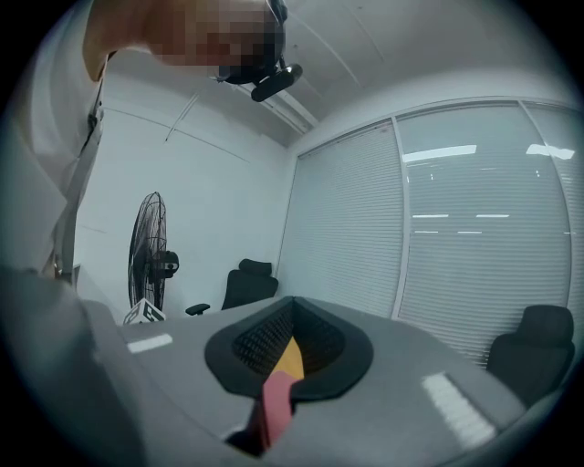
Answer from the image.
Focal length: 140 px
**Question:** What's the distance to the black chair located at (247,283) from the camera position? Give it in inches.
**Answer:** 51.7 in.

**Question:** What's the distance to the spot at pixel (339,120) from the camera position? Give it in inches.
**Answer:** 45.8 in.

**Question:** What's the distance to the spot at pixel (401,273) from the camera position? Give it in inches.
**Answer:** 24.8 in.

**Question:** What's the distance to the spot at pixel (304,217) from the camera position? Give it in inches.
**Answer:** 50.7 in.

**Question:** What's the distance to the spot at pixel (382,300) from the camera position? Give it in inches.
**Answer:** 26.7 in.

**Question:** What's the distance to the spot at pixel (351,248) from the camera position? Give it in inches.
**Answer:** 35.3 in.

